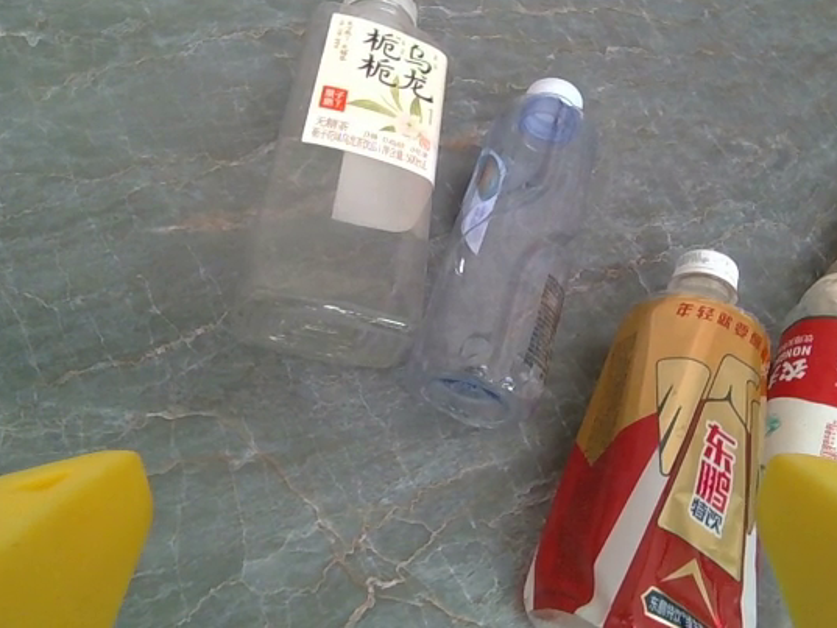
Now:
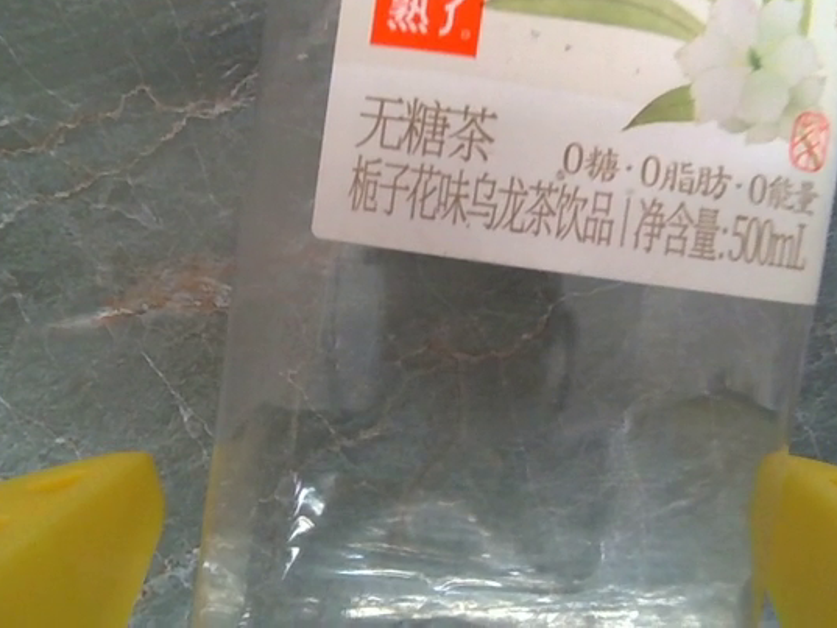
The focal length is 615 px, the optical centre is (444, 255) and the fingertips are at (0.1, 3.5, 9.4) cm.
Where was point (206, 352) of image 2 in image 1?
[215, 246]
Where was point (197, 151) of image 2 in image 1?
[223, 176]
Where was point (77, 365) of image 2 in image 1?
[154, 246]
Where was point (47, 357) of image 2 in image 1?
[141, 241]
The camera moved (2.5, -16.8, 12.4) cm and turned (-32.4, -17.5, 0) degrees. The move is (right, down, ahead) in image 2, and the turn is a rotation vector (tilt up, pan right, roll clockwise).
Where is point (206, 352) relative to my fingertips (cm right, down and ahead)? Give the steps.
In image 1: (215, 246)
Lens distortion: small
Corrected for the turn = (215, 246) rotated by (32.4, 17.5, 0) degrees = (395, -136)
Parallax in y = -136 - 352 = -488 px
Pixels from centre = -136 - 255 = -391 px
Depth = (focal length * move down - pixels from centre * move ahead) / parallax = (615 * (-16.8) - (-391) * 12.4) / (-488) = (-10332 - (-4848.4)) / (-488) = -5483.6 / (-488) = 11.2 cm
Right of the camera = (x - centre x) * depth / focal length = (206 - 444) * 11.2 / 615 = -4.3 cm
Down from the camera = (y - centre y) * depth / focal length = (352 - 255) * 11.2 / 615 = 1.8 cm
From the fingertips = (right, down, depth) - fingertips = (-4.3, 1.8, 11.2) - (0.1, 3.5, 9.4) = (-4.4, -1.7, 1.8) cm
Between the fingers? no
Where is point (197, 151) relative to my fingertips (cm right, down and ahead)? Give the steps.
In image 1: (223, 176)
Lens distortion: small
Corrected for the turn = (223, 176) rotated by (32.4, 17.5, 0) degrees = (393, -235)
Parallax in y = -235 - 151 = -386 px
Pixels from centre = -235 - 255 = -490 px
Depth = (focal length * move down - pixels from centre * move ahead) / parallax = (615 * (-16.8) - (-490) * 12.4) / (-386) = (-10332 - (-6076)) / (-386) = -4256 / (-386) = 11.0 cm
Right of the camera = (x - centre x) * depth / focal length = (197 - 444) * 11.0 / 615 = -4.4 cm
Down from the camera = (y - centre y) * depth / focal length = (151 - 255) * 11.0 / 615 = -1.9 cm
From the fingertips = (right, down, depth) - fingertips = (-4.4, -1.9, 11.0) - (0.1, 3.5, 9.4) = (-4.5, -5.4, 1.6) cm
Between the fingers? no
